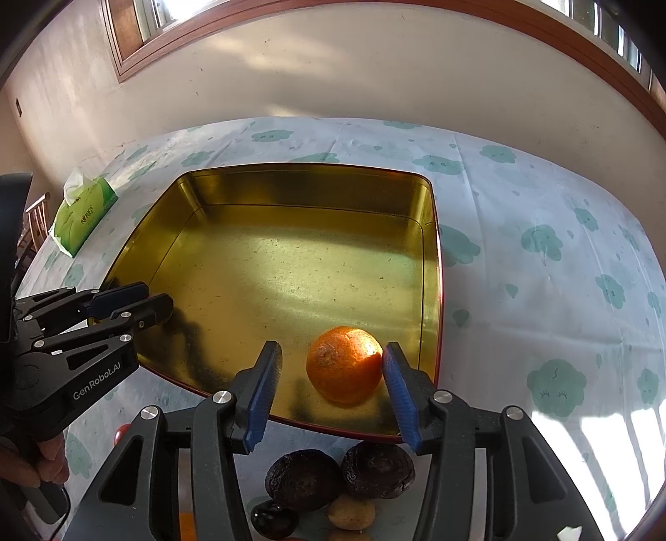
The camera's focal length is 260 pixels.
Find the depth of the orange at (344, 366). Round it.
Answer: 12cm
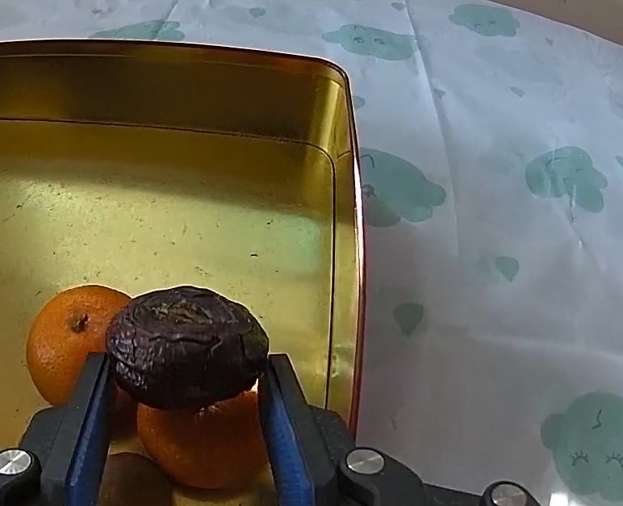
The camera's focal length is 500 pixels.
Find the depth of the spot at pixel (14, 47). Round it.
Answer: 18cm
